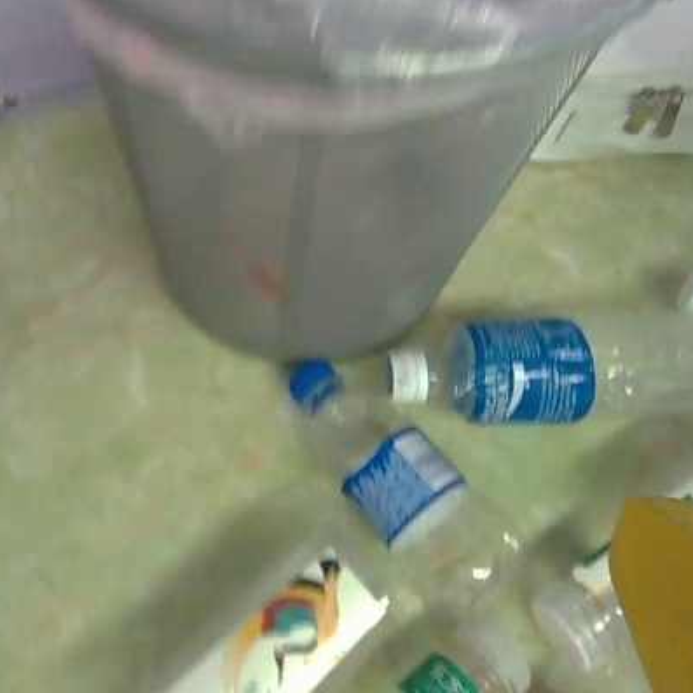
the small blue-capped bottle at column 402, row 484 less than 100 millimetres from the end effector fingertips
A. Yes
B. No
B.
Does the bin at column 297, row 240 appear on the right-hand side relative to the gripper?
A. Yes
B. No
A.
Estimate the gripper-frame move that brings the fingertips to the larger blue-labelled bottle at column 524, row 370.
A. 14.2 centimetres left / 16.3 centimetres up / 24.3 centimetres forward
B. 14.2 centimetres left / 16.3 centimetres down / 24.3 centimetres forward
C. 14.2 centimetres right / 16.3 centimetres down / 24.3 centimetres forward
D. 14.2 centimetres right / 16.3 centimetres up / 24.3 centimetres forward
C.
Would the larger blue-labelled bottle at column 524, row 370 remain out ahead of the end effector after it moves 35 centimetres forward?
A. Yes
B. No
B.
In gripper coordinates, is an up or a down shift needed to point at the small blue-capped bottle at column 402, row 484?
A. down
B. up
A.
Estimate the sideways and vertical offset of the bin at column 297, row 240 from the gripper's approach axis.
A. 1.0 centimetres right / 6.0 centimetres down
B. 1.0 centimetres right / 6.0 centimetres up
A.
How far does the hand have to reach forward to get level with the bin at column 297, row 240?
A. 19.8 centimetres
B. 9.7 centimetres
A.
